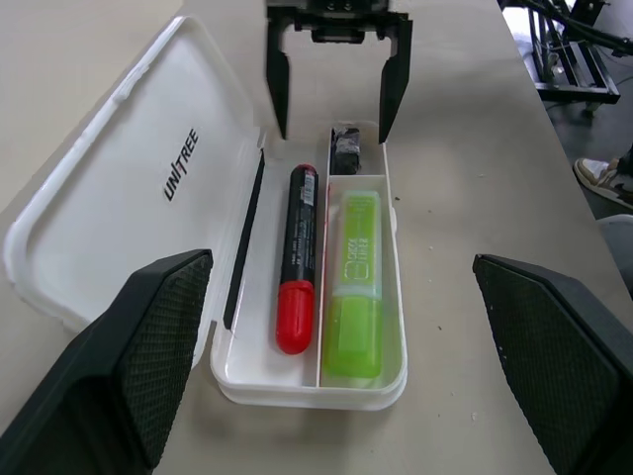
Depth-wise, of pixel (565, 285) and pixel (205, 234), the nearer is pixel (565, 285).
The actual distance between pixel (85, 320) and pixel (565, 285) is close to thirteen centimetres.
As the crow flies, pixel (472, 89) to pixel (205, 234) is twenty-six centimetres.
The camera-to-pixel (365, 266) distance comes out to twenty centimetres.
